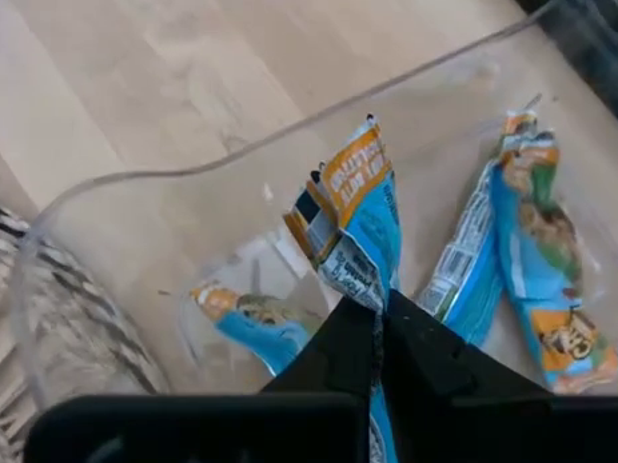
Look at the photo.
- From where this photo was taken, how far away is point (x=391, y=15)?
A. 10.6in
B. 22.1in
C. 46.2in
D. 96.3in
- A.
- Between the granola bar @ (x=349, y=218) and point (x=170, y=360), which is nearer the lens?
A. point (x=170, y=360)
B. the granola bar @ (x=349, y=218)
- B.
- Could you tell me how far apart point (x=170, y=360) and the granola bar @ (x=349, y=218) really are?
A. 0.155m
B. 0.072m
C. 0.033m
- A.
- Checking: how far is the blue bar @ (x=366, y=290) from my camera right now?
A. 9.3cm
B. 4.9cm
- A.
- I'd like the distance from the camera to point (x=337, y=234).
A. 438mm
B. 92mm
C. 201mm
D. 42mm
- B.
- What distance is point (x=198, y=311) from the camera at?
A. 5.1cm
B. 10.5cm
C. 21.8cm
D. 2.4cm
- C.
